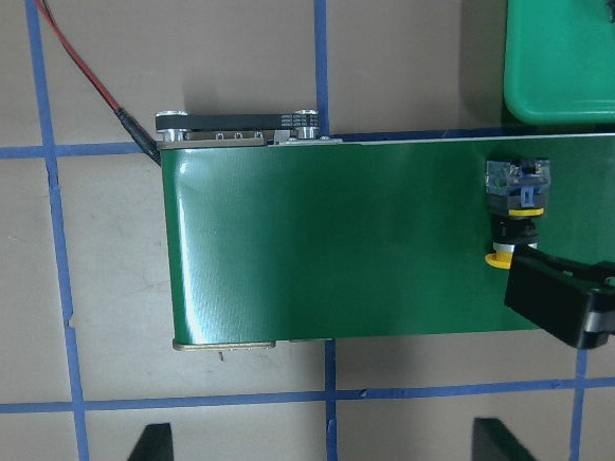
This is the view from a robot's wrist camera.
Q: in the gripper's frame, how should the end effector translate to align with the green tray at (560, 48)? I need it in centimeters.
Answer: right 22.1 centimetres, up 20.3 centimetres
Robot, how far forward along the gripper's pointing direction is the green tray at (560, 48) from your fingertips? I need it in centimeters.
Answer: 27.8 centimetres
